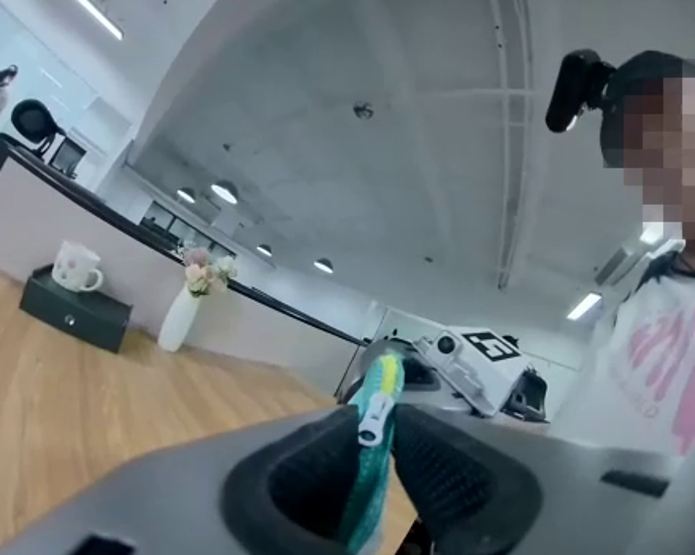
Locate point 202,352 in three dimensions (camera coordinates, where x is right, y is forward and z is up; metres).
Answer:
(-0.491, 0.730, -0.246)

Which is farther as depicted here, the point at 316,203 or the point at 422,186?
the point at 316,203

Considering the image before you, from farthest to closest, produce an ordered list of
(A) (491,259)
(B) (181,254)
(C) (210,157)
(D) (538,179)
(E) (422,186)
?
(C) (210,157), (A) (491,259), (E) (422,186), (D) (538,179), (B) (181,254)

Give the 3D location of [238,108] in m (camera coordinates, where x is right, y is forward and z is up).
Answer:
(-1.684, 3.113, 2.551)

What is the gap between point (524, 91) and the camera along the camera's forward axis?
1.428 meters

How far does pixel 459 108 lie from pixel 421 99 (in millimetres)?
413

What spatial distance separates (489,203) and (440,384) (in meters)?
3.496

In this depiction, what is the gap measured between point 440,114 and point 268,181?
3.605 meters

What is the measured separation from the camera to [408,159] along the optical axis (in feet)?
9.730

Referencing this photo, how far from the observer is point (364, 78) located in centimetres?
219.0

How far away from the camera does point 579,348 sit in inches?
131.06

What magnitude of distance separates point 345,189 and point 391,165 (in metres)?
1.111

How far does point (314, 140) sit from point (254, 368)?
11.279 feet

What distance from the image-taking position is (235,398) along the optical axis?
0.547m

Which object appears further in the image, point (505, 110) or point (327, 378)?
point (505, 110)

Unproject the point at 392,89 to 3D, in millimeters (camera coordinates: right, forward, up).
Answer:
(437, 2181, 2030)

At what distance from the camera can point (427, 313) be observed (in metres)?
5.124

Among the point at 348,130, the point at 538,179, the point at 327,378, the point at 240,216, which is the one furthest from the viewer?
the point at 240,216

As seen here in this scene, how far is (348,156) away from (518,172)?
7.590 feet

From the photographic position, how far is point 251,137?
11.998 feet

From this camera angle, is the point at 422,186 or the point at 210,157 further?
the point at 210,157

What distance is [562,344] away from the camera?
11.587 feet

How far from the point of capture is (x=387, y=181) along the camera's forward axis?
3515 millimetres
